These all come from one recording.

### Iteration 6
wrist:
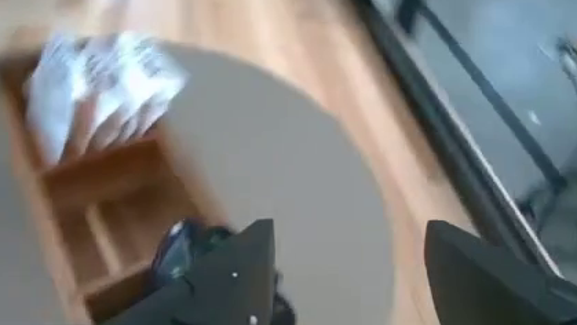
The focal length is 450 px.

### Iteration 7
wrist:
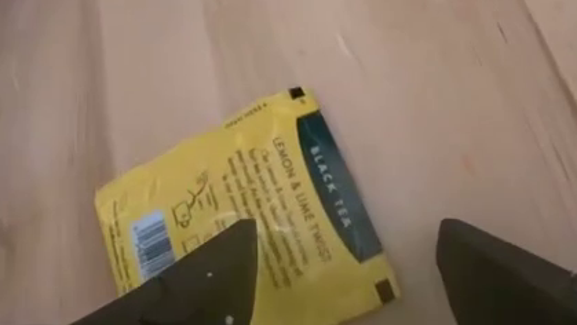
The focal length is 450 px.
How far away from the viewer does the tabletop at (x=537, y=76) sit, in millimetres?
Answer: 105
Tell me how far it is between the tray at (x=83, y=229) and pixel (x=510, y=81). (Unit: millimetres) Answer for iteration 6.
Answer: 2057
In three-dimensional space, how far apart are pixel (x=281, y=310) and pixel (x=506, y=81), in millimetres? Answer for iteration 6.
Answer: 2069
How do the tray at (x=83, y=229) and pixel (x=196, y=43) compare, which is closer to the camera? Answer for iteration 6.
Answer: tray at (x=83, y=229)
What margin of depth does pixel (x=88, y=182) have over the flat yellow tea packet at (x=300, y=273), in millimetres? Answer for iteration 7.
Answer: 30
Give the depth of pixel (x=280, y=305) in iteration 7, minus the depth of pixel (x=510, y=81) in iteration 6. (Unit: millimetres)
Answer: -1836
